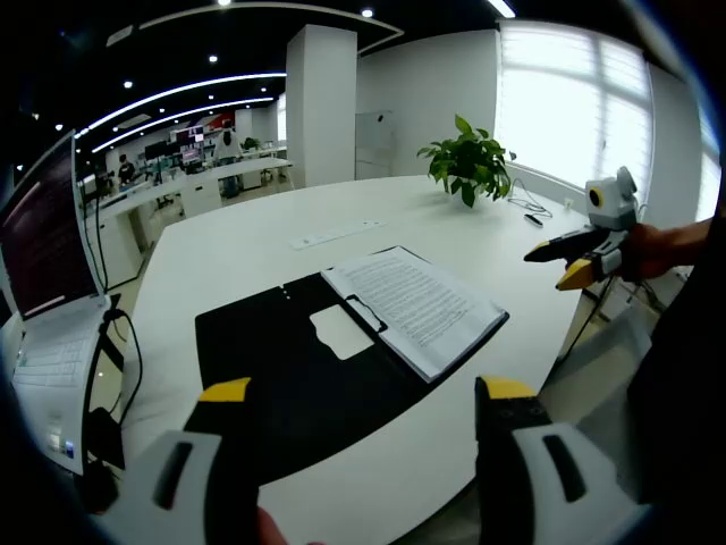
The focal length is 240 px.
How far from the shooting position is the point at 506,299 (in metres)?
0.425

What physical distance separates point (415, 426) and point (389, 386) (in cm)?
6.4

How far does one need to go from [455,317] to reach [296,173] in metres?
3.028

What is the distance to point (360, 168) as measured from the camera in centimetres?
368.7

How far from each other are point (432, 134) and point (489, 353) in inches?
114.05

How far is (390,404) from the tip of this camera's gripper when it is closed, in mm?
175

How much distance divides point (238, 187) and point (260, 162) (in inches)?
88.27

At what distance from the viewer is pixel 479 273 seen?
19.90 inches

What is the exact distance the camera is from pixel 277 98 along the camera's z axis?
5.497 meters

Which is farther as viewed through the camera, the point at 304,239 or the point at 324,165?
the point at 324,165

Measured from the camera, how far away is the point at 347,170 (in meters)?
3.056

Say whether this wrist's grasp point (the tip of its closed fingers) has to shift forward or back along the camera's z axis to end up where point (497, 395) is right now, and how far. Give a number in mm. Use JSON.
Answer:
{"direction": "back", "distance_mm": 36}

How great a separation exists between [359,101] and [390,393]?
13.438ft

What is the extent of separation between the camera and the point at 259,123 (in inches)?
231.83

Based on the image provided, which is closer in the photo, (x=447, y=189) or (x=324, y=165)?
(x=447, y=189)

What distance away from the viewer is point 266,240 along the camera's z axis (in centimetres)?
62.4

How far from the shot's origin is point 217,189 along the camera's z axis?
1850 mm

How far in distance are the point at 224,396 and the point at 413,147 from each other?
3.252 meters

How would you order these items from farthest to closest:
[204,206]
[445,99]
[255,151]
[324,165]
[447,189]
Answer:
[255,151], [324,165], [445,99], [204,206], [447,189]

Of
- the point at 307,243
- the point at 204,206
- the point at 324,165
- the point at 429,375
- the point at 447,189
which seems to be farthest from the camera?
the point at 324,165

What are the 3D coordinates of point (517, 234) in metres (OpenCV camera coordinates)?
(0.541, -0.135, 0.721)

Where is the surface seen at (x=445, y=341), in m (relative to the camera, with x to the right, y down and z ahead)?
(0.116, 0.101, 0.326)

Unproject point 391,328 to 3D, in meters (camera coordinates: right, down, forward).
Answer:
(0.039, 0.085, 0.353)

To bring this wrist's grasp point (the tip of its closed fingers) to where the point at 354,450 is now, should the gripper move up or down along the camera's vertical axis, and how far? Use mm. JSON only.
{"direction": "down", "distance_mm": 134}

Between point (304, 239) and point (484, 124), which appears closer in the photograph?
point (304, 239)

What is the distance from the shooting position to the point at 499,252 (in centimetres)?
59.4

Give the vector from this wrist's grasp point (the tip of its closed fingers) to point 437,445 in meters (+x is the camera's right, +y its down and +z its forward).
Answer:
(0.077, 0.136, 0.092)
